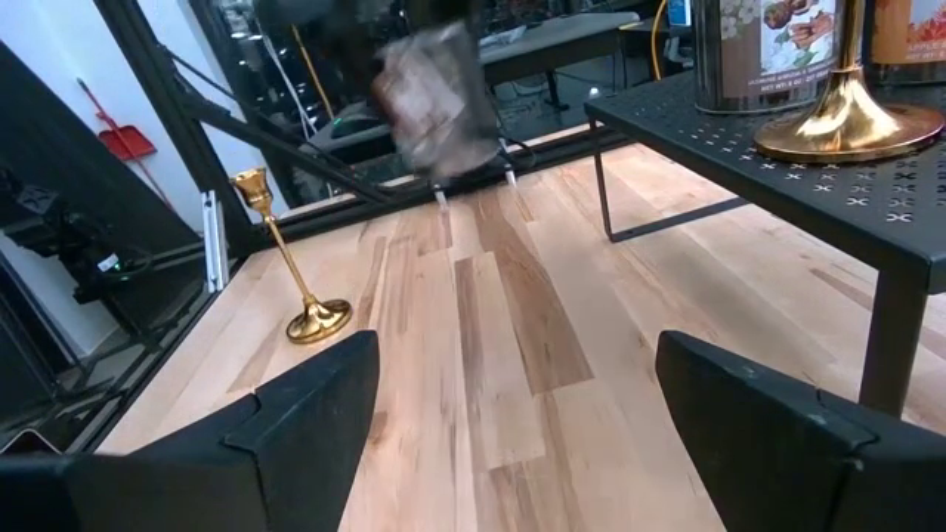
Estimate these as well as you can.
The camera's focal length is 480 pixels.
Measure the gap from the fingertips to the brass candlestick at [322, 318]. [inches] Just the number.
15.6
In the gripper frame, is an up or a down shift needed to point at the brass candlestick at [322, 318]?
down
